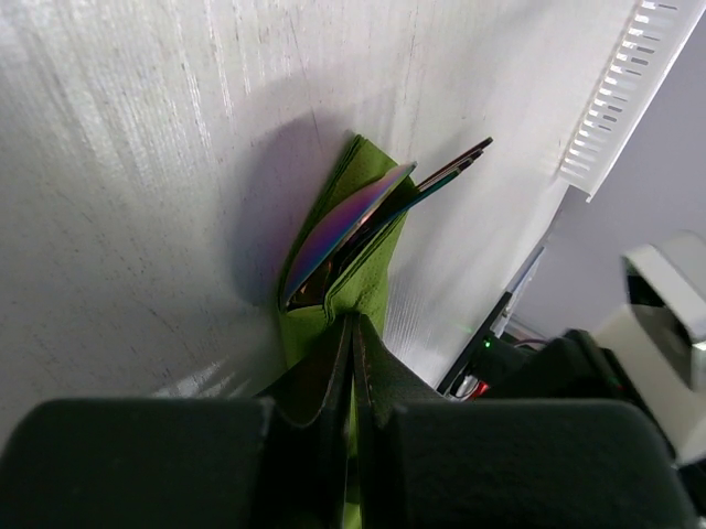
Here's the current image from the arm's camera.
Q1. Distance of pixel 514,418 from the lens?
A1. 3.2 cm

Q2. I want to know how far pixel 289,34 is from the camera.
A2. 8.2 cm

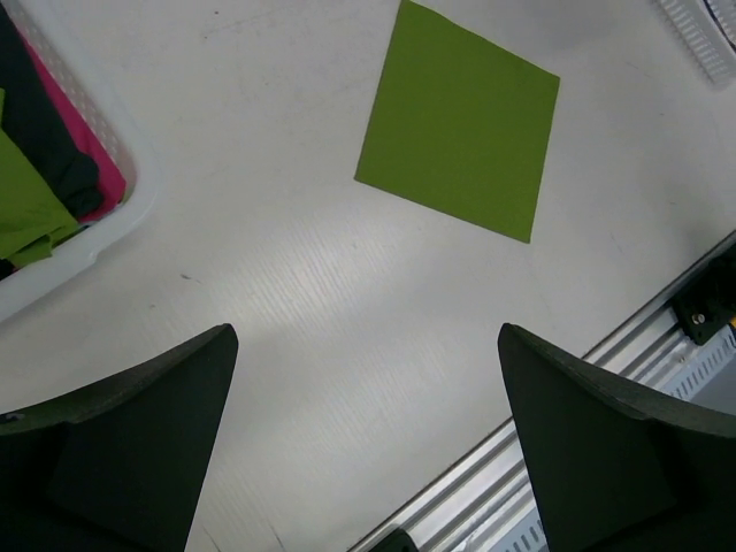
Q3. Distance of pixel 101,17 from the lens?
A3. 34.4 cm

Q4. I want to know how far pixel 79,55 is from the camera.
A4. 25.1 cm

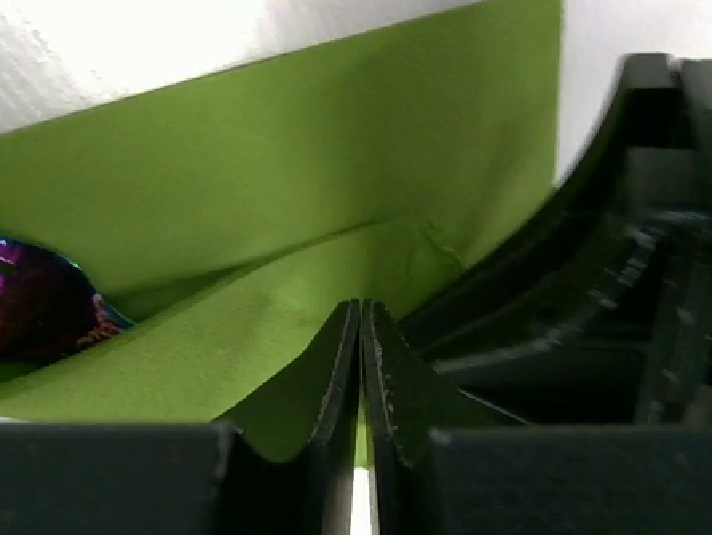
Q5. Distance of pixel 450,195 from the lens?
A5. 21.0 cm

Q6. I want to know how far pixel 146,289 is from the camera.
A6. 16.6 cm

